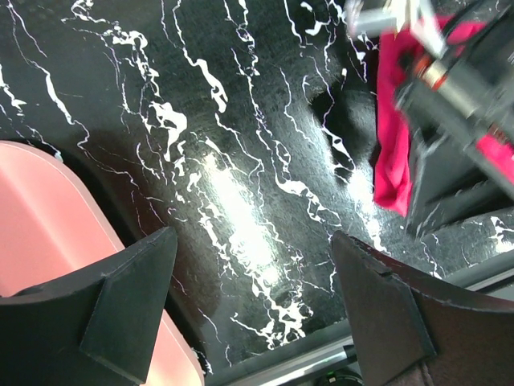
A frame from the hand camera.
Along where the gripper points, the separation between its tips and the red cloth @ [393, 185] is 0.12 m.
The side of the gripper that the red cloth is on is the right.
